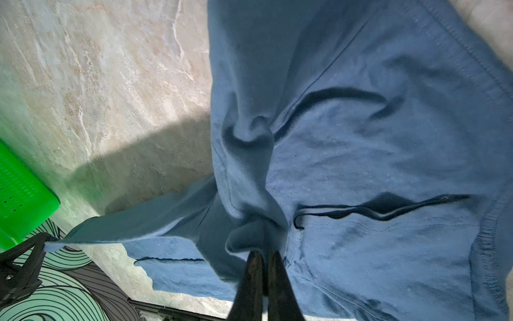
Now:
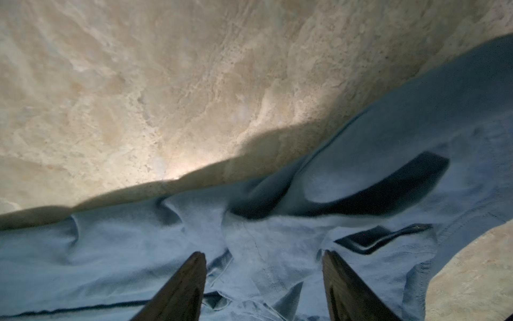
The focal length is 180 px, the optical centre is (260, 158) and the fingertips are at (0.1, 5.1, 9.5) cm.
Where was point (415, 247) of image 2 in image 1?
[448, 218]
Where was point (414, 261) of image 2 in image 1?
[462, 238]
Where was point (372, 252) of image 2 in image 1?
[391, 218]
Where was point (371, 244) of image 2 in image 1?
[389, 212]
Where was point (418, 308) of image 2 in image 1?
[491, 299]
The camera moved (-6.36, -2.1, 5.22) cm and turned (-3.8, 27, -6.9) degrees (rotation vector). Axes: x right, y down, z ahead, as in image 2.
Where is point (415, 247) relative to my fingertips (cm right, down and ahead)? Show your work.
In image 1: (448, 218)
Lens distortion: small
With the camera's turn undone = (448, 218) rotated by (3.8, -27, 6.9) degrees = (316, 203)
Shift in x = 316 - 415 = -99 px
Pixels from centre = 316 - 260 = 56 px
Depth = (focal length * move right - pixels from centre * move ahead) / shift = (180 * (-6.36) - 56 * 5.22) / (-99) = (-1144.8 - 292.32) / (-99) = -1437.12 / (-99) = 14.5 cm
Right of the camera ≈ 12.4 cm
Down from the camera ≈ 6.6 cm
Offset = (right, down, depth) - fingertips = (12.4, 6.6, 14.5) - (0.1, 5.1, 9.5) = (12.3, 1.5, 5.0) cm
Between the fingers? no
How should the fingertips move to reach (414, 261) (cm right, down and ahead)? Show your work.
In image 1: (462, 238)
Lens distortion: small
With the camera's turn undone = (462, 238) rotated by (3.8, -27, 6.9) degrees = (322, 217)
Shift in x = 322 - 414 = -92 px
Pixels from centre = 322 - 260 = 62 px
Depth = (focal length * move right - pixels from centre * move ahead) / shift = (180 * (-6.36) - 62 * 5.22) / (-92) = (-1144.8 - 323.64) / (-92) = -1468.44 / (-92) = 16.0 cm
Right of the camera ≈ 13.7 cm
Down from the camera ≈ 8.6 cm
Offset = (right, down, depth) - fingertips = (13.7, 8.6, 16.0) - (0.1, 5.1, 9.5) = (13.6, 3.5, 6.5) cm
Between the fingers? no
